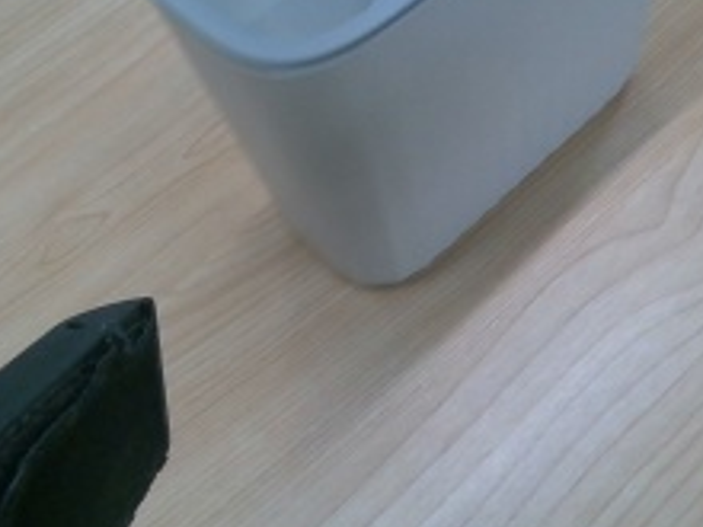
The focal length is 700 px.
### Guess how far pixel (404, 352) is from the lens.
About 23.1 cm

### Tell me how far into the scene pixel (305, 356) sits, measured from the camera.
About 23.8 cm

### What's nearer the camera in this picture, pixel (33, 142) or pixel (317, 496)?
Pixel (317, 496)

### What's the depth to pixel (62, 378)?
About 7.2 cm

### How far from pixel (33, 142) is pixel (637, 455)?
About 27.3 cm

